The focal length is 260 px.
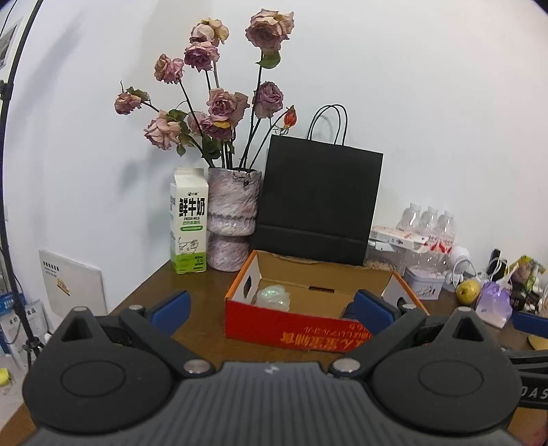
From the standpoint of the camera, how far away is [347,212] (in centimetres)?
55.2

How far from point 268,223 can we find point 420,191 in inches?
17.45

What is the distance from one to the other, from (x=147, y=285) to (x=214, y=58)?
462mm

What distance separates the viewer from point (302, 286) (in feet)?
1.894

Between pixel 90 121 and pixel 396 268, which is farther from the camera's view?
pixel 90 121

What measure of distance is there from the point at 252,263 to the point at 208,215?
153 millimetres

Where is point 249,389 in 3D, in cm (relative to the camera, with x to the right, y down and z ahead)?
(-0.5, 3.7, 5.0)

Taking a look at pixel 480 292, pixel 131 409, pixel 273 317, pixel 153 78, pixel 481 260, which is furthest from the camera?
pixel 481 260

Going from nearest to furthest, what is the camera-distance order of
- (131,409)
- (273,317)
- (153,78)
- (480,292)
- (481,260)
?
(131,409)
(273,317)
(480,292)
(153,78)
(481,260)

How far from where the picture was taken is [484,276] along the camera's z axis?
1.970 ft

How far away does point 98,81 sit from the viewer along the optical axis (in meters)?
0.616

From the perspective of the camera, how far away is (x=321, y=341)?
13.79 inches

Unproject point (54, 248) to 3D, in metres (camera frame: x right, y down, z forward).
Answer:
(-0.919, 0.085, 0.782)

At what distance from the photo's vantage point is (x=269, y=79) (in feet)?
1.967

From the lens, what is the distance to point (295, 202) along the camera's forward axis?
0.560 meters

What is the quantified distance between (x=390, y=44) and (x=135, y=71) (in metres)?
0.776

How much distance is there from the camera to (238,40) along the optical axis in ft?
1.883

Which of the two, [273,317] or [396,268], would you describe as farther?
[396,268]

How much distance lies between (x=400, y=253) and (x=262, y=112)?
45.0 centimetres

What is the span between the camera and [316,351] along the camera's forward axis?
0.361 metres

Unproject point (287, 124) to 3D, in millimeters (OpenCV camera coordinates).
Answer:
(27, -179, 418)

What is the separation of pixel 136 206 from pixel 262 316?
575 mm

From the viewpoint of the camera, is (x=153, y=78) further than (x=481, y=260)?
No
